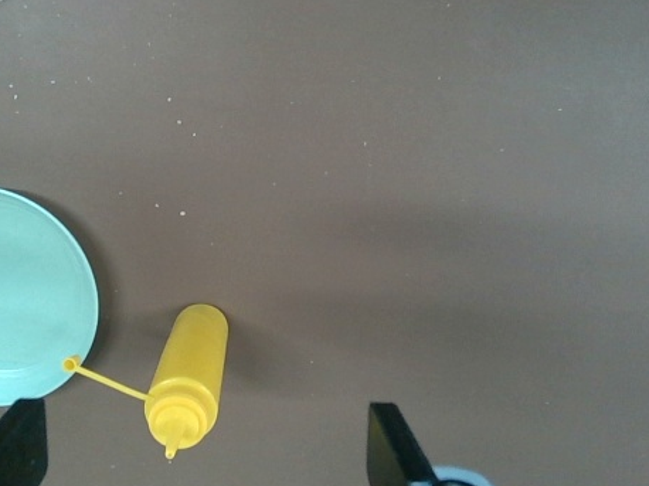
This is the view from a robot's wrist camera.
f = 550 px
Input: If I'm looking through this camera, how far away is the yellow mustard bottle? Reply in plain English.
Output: Its depth is about 34.8 cm.
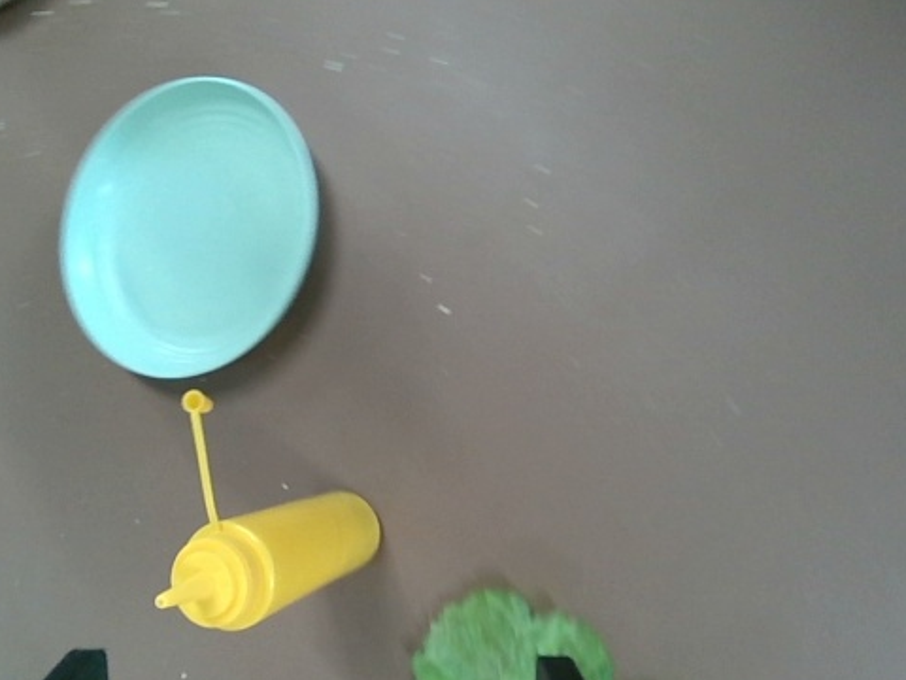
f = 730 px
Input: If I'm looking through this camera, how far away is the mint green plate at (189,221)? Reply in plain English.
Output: Its depth is about 49.9 cm.
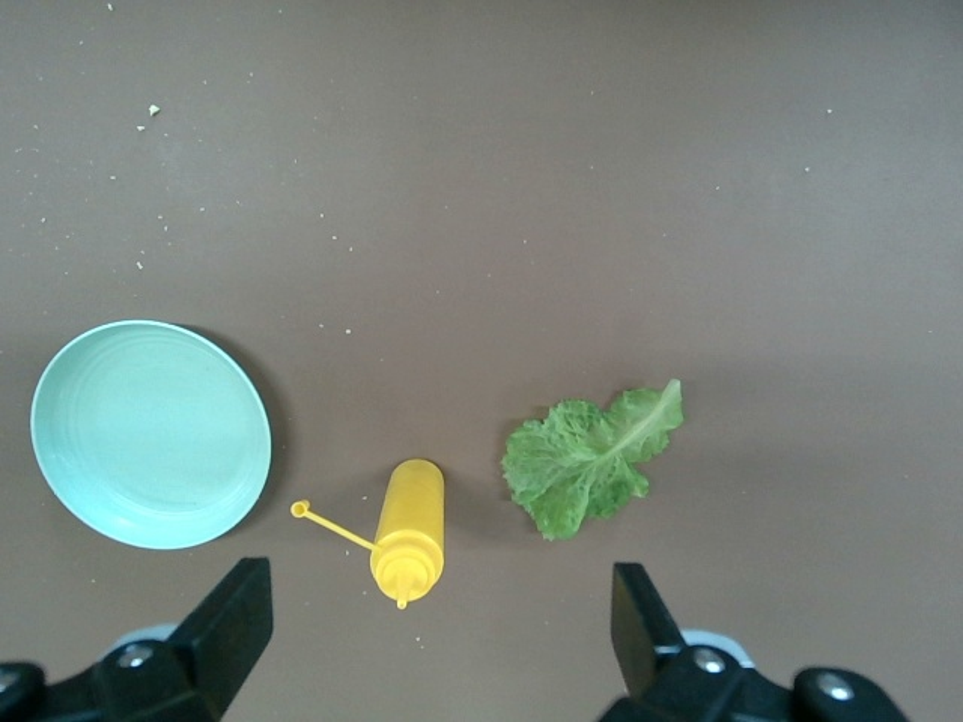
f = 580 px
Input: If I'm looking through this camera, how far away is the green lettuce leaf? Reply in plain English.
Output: Its depth is about 49.1 cm.
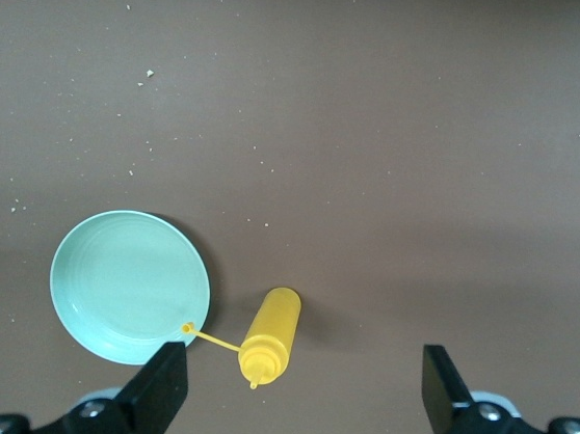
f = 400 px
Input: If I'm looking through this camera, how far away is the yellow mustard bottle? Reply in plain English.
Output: Its depth is about 36.9 cm.
